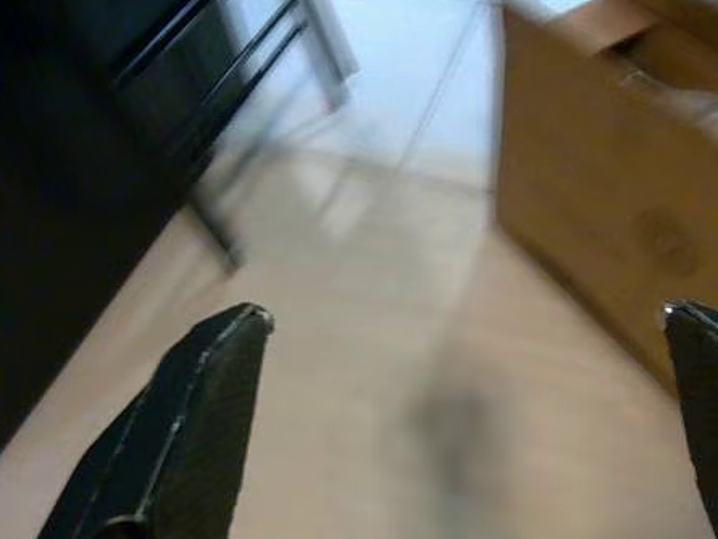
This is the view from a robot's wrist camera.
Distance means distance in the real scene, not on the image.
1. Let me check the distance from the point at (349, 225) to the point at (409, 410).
About 31.6 centimeters, straight-line.
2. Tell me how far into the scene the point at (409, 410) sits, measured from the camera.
Its depth is about 85.3 centimeters.
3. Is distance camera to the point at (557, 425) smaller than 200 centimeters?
Yes
